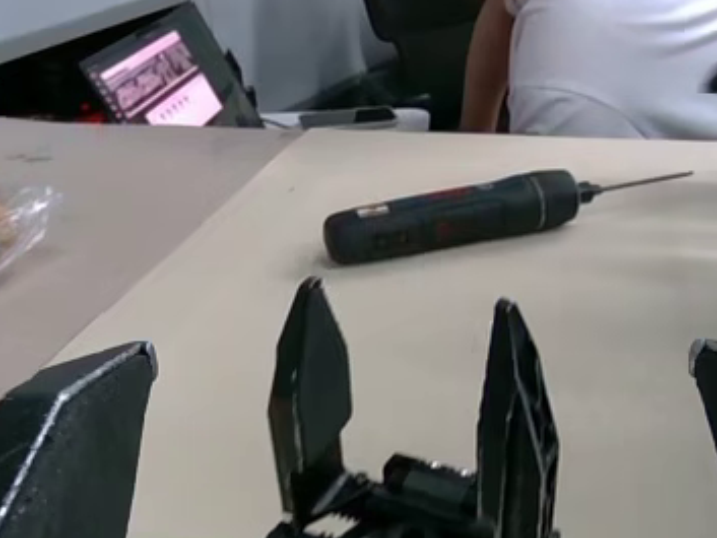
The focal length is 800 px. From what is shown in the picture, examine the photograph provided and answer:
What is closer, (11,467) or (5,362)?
(11,467)

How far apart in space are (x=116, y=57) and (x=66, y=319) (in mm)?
606

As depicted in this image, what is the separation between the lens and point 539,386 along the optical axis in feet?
0.63

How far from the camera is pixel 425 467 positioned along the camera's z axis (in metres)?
0.24

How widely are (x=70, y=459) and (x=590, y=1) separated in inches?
32.82

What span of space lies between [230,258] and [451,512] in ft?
1.13

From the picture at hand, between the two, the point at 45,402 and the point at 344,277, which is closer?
the point at 45,402

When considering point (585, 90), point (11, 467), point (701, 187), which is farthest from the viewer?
point (585, 90)

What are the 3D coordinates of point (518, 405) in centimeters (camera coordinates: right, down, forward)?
(3.7, 3.2, 18.4)

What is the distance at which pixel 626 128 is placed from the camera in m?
0.80

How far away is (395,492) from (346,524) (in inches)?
0.74

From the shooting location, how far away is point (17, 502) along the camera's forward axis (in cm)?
6.4

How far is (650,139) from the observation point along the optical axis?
0.79m

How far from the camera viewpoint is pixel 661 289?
0.46m

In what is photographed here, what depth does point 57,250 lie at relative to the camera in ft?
1.88

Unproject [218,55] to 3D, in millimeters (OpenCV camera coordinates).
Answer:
(-206, -313, 1201)

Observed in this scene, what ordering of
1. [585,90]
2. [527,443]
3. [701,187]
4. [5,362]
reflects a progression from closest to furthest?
[527,443]
[5,362]
[701,187]
[585,90]

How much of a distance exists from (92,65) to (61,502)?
96.1 cm

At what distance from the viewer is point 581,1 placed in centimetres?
81.9

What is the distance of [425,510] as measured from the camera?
0.23 meters

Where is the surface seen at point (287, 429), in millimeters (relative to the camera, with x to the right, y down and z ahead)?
(-19, 43, 215)

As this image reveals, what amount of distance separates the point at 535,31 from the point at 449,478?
71.1 centimetres

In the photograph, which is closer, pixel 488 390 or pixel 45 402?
pixel 45 402
